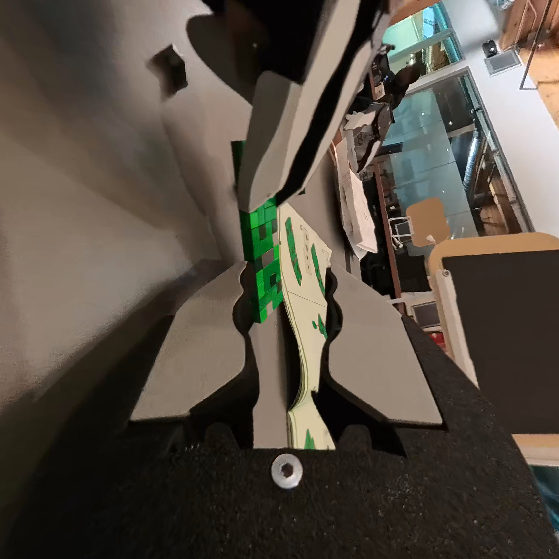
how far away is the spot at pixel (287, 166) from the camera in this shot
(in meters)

Maybe 0.116 meters.

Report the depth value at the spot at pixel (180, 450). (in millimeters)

Depth: 60 millimeters.

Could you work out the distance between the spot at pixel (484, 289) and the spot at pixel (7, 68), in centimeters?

Looks like 56.8 centimeters.

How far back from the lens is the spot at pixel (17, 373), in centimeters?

Roughly 7.1 centimeters from the viewpoint.

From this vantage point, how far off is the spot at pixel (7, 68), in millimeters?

Roughly 83 millimeters from the viewpoint.

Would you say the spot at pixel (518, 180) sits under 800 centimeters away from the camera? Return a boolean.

True

